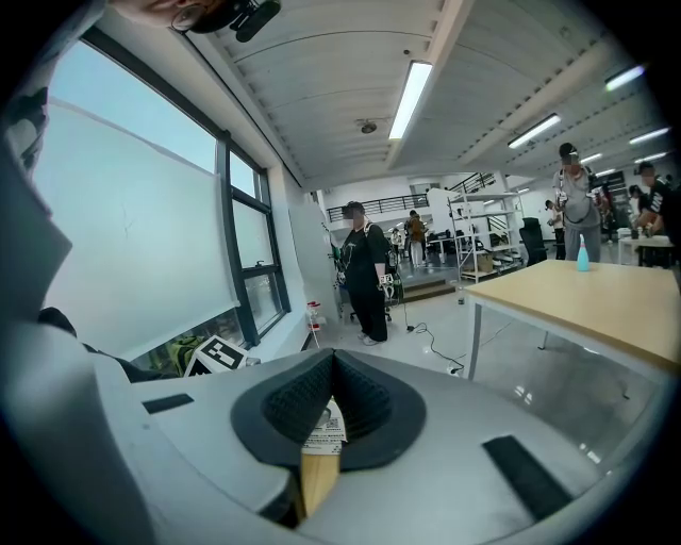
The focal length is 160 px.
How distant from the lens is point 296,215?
209.0 cm

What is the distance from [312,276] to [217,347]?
6.334 feet

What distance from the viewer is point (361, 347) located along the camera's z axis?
64.41 inches

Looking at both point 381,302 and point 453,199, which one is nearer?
point 381,302

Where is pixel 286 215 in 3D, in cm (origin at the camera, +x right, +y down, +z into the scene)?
(-68.6, -78.0, 207.2)

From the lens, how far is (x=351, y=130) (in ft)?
6.121

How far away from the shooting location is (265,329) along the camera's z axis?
5.053ft

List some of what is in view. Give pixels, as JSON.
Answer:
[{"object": "white printed label", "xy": [325, 426]}]

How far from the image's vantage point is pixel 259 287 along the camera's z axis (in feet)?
5.711

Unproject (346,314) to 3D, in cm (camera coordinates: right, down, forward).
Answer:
(15.8, 70.8, 264.5)

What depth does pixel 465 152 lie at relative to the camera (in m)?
2.401

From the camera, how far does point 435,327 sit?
5.314 feet

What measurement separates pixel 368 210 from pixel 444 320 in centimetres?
395.7

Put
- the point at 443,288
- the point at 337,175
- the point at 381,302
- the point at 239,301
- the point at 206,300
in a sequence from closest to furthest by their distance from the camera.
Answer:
the point at 206,300 < the point at 239,301 < the point at 381,302 < the point at 443,288 < the point at 337,175

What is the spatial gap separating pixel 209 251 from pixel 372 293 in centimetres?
145.9

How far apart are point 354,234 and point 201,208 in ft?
4.436

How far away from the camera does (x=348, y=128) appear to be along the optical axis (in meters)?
1.820

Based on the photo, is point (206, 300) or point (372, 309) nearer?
point (206, 300)
